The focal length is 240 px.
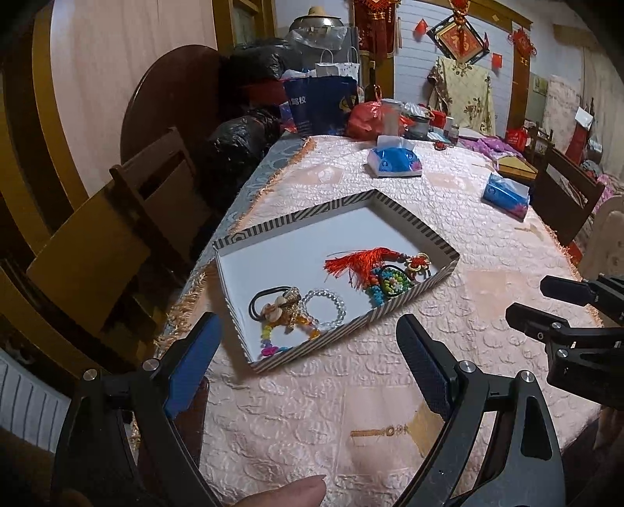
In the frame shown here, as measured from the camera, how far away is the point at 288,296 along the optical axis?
309 millimetres

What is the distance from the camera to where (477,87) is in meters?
1.829

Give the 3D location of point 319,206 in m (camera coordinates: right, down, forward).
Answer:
(0.020, -0.088, 0.428)

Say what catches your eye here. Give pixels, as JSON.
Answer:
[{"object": "framed red diamond sign", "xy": [460, 40]}]

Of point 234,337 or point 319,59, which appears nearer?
point 234,337

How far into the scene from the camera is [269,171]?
0.658 metres

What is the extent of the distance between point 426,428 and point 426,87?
3.195 meters

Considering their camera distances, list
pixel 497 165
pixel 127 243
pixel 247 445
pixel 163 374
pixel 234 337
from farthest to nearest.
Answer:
pixel 497 165 → pixel 127 243 → pixel 234 337 → pixel 247 445 → pixel 163 374

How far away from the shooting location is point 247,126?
0.873 meters

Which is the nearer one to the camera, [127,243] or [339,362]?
[339,362]

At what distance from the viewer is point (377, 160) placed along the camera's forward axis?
0.571 meters

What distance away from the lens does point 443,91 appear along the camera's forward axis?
6.502 ft

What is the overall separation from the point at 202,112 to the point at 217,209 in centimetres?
58.6

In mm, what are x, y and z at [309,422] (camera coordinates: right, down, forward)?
(0, 174, 205)

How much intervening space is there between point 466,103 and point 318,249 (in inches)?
123.14

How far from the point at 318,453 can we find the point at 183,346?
0.653ft

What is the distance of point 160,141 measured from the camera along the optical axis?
25.69 inches

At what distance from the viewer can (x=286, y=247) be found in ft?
1.317
